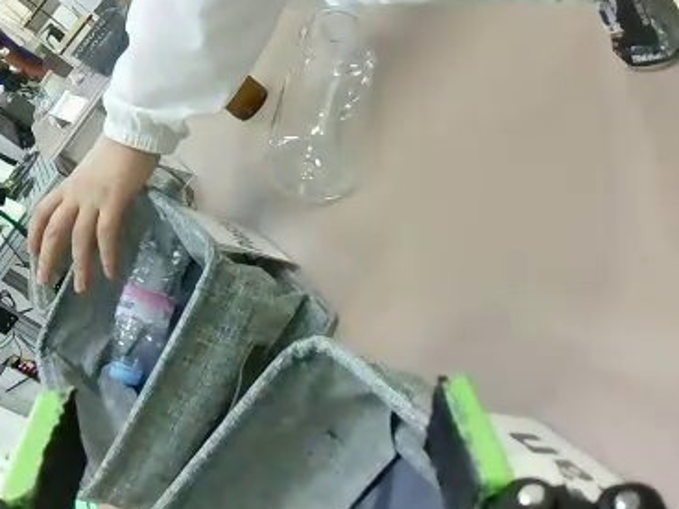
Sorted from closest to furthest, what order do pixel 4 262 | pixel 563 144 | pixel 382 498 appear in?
1. pixel 382 498
2. pixel 563 144
3. pixel 4 262

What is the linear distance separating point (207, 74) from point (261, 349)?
23.3 centimetres

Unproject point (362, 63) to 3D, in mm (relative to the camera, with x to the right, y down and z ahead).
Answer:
(28, -202, 687)

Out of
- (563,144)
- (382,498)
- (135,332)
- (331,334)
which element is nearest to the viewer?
(382,498)

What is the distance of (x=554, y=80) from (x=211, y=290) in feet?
0.945

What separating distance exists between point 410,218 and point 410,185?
35 millimetres

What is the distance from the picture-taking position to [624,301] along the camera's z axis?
333 mm

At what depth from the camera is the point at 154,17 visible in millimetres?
507

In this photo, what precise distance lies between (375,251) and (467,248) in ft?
0.290

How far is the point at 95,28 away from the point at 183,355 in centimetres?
211.0

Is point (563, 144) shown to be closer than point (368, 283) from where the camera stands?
Yes

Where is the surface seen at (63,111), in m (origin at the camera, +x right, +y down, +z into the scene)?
(-0.964, -0.501, 2.157)

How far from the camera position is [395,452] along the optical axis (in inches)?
14.56

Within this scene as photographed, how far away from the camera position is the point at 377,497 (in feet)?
1.201

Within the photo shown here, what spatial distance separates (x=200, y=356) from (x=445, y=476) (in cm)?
33.1

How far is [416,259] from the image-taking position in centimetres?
47.0

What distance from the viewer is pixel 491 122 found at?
0.487 meters

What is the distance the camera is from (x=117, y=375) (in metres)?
0.654

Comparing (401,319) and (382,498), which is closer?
(382,498)

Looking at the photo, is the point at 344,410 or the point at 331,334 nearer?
the point at 344,410

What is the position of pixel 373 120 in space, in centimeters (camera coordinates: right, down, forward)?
(3.3, -12.3, 61.0)

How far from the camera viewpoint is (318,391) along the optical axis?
37.7 cm

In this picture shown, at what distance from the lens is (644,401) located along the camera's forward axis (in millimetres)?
294
